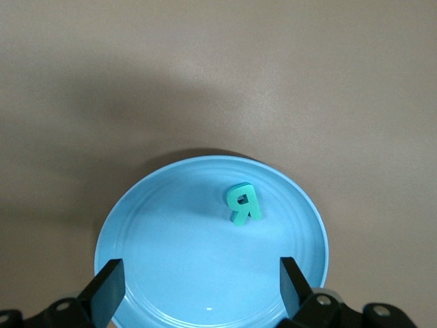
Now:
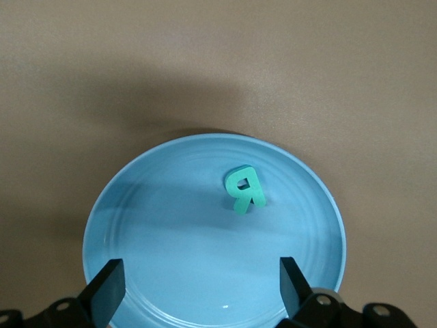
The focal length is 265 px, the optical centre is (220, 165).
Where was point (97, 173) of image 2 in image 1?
[109, 183]
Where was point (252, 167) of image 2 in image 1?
[251, 185]
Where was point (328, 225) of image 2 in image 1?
[313, 238]
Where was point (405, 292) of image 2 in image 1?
[375, 298]
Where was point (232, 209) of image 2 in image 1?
[231, 220]
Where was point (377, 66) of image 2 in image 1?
[362, 103]
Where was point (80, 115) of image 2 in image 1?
[98, 130]
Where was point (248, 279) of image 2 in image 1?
[240, 283]
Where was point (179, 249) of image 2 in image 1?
[180, 255]
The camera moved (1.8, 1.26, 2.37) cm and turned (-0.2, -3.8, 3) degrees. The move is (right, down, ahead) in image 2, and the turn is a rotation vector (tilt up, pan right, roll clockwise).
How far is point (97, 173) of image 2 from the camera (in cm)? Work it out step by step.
Same point in image 1: (109, 183)
Lens distortion: small
Corrected for the turn = (109, 183) rotated by (0.2, 3.8, -3) degrees = (130, 187)
Parallax in x = 130 - 97 = 33 px
Pixels from centre = 130 - 220 = -90 px
Depth = (focal length * move right - pixels from centre * move ahead) / parallax = (265 * 1.8 - (-90) * 2.37) / 33 = (477 - (-213.3)) / 33 = 690.3 / 33 = 20.9 cm
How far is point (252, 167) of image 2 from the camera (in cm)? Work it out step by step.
Same point in image 1: (251, 185)
Lens distortion: small
Corrected for the turn = (251, 185) rotated by (0.2, 3.8, -3) degrees = (270, 182)
Parallax in x = 270 - 252 = 18 px
Pixels from centre = 270 - 220 = 50 px
Depth = (focal length * move right - pixels from centre * move ahead) / parallax = (265 * 1.8 - 50 * 2.37) / 18 = (477 - 118.5) / 18 = 358.5 / 18 = 19.9 cm
